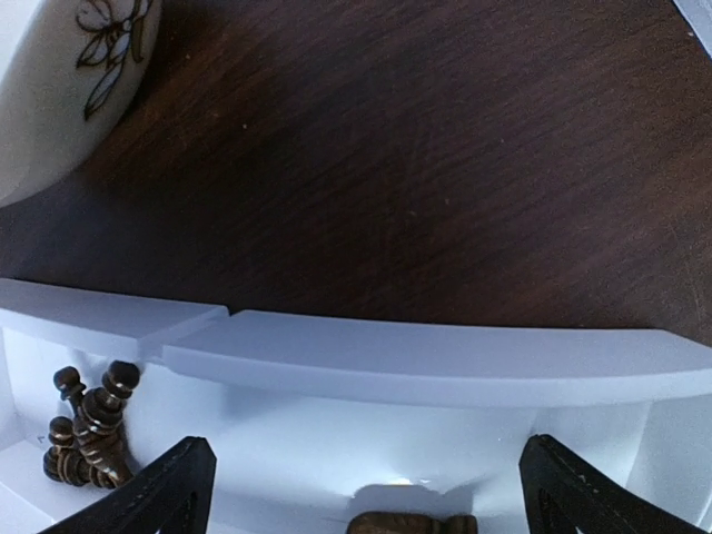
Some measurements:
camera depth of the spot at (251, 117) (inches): 4.0
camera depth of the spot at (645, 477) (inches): 3.2
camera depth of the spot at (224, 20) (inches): 3.9
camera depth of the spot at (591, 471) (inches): 2.6
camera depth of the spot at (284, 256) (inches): 4.0
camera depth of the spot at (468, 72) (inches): 3.7
